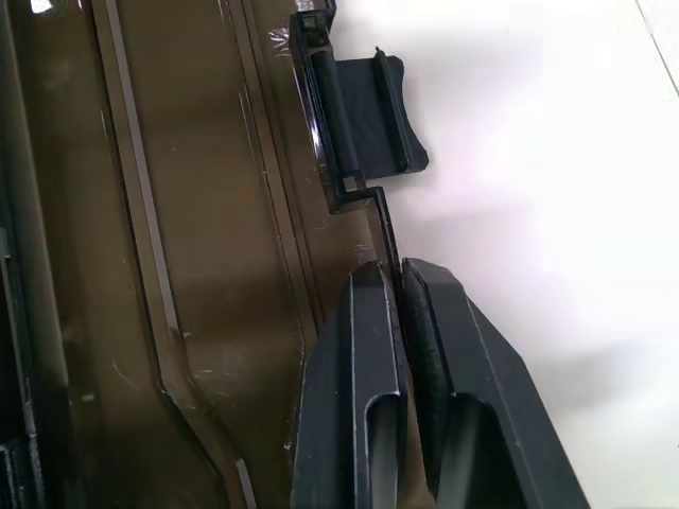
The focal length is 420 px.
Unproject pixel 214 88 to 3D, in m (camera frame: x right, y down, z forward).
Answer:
(-0.032, -0.044, 0.109)

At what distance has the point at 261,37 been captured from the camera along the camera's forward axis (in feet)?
0.371

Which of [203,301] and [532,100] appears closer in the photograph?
[203,301]

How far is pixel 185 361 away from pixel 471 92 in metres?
0.108

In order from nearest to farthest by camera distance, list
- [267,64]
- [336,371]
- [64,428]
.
[336,371]
[64,428]
[267,64]

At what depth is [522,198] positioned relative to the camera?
0.122 meters

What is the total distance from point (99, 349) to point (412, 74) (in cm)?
10.9

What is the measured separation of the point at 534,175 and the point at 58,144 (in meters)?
0.128

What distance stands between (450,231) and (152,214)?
7.8 cm

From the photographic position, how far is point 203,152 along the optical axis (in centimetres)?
10.6

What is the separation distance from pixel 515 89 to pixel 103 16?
118mm

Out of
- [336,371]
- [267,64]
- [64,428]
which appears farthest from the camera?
[267,64]

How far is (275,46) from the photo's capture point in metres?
0.113

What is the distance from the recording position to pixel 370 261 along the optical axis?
106 mm

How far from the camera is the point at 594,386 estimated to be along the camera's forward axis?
11.4cm

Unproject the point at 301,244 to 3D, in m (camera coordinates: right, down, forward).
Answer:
(-0.008, -0.002, 0.105)

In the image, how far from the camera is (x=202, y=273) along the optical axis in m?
0.101

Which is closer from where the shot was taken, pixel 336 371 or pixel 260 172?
pixel 336 371

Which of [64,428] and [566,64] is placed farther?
[566,64]

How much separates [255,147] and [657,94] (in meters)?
0.135

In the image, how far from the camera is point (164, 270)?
10.0cm

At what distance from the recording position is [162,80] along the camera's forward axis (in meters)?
0.108

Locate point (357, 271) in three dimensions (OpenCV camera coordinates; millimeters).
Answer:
(5, 4, 99)
